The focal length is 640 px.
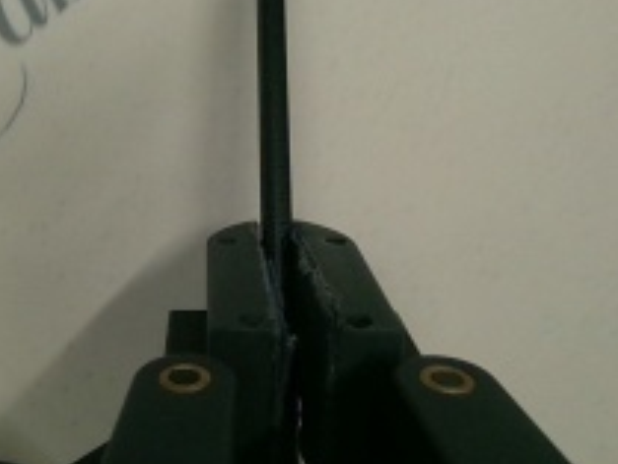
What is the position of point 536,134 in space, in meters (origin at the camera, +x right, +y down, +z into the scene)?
(0.048, -0.021, 0.146)

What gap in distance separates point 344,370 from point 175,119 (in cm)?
7.2

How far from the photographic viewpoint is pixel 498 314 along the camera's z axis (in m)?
0.129

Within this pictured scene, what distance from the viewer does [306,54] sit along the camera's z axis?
139 mm

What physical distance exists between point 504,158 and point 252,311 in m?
0.084

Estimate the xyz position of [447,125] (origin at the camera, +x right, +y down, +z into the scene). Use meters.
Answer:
(0.029, -0.022, 0.141)

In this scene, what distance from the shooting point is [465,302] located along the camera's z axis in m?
0.128

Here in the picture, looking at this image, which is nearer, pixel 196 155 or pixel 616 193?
pixel 196 155

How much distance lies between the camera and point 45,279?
0.360 feet

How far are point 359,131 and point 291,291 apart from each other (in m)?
0.052

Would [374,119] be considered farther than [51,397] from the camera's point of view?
Yes

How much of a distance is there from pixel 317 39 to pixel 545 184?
5.7 centimetres

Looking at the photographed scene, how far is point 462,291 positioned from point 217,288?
0.205ft

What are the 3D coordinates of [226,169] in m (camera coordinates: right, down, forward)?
(-0.017, -0.012, 0.125)

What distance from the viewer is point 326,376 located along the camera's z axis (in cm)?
7.5

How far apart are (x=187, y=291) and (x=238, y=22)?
0.198 feet

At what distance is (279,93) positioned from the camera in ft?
0.420

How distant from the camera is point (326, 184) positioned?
130 mm

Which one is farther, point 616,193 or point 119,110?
point 616,193

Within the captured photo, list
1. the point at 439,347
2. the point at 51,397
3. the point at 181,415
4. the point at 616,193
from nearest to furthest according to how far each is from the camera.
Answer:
the point at 181,415
the point at 51,397
the point at 439,347
the point at 616,193

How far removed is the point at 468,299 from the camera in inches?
5.07

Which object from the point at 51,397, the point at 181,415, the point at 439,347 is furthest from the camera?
the point at 439,347

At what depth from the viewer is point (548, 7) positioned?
0.522 feet
